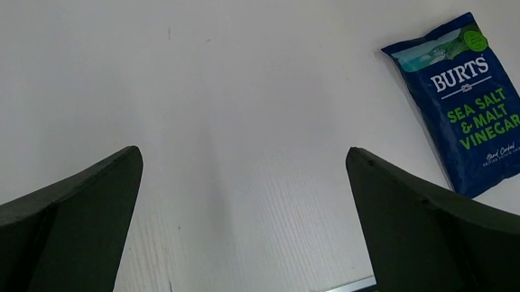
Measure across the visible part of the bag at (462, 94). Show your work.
Actual size ≈ 18.7 cm
Edge pixels: (430, 32), (506, 178)
Apparent size = sqrt((506 - 430)^2 + (178 - 32)^2) = 165 px
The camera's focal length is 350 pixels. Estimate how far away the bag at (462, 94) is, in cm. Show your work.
Depth = focal length * actual size / apparent size = 350 * 18.7 / 165 = 39.7 cm
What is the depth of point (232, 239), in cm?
36.0
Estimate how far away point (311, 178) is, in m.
0.383
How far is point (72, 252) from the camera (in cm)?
9.0
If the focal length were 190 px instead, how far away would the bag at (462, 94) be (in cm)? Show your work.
Depth = focal length * actual size / apparent size = 190 * 18.7 / 165 = 21.5 cm
